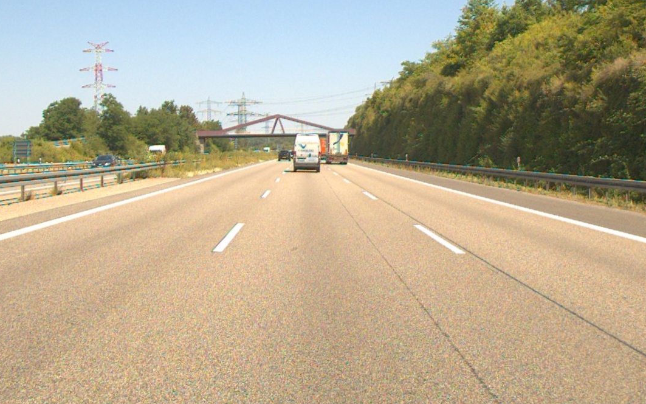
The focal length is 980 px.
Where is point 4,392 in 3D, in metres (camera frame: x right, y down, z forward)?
(-2.05, 1.16, 6.40)

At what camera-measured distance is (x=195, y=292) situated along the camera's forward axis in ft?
35.4

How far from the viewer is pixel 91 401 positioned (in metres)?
6.11

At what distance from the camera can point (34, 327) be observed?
860cm

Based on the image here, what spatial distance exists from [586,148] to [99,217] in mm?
25947

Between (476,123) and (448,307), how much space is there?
61961mm

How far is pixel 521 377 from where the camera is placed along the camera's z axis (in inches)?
271

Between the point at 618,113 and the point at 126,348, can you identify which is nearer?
the point at 126,348

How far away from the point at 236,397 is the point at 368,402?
846mm

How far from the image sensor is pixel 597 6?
50822 millimetres

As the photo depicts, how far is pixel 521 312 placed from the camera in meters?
9.56

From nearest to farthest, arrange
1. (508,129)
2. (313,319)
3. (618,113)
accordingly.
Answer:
(313,319), (618,113), (508,129)

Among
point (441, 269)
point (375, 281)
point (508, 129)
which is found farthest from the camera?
point (508, 129)

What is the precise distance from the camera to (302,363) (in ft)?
24.0

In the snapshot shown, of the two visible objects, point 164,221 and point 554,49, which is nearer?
point 164,221

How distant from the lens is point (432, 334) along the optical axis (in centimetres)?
844

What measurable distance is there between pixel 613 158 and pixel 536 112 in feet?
54.6

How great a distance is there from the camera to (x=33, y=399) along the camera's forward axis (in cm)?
612

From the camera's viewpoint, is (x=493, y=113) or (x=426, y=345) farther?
(x=493, y=113)

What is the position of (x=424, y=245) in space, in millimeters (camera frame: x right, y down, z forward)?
(1714, 694, 16684)

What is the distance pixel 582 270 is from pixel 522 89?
4662 centimetres

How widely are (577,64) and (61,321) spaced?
43.2m

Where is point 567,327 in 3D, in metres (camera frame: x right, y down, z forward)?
(2.20, 1.07, 8.90)
